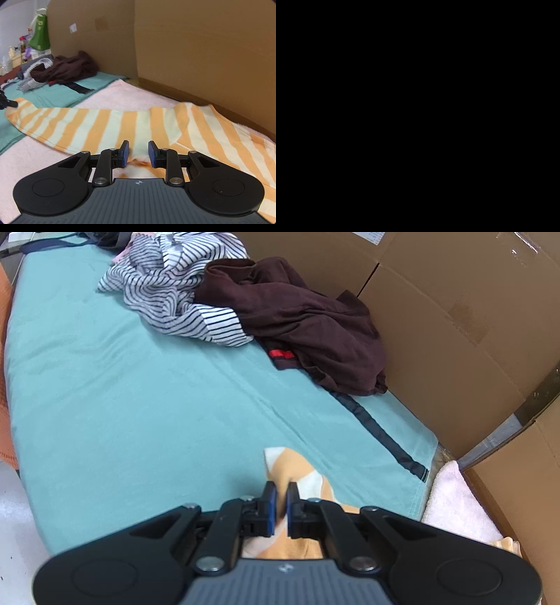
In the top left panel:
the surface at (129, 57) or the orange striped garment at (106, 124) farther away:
surface at (129, 57)
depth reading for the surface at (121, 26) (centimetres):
32.9
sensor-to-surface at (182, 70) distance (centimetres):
26.1
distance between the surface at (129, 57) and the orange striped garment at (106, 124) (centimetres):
26.3
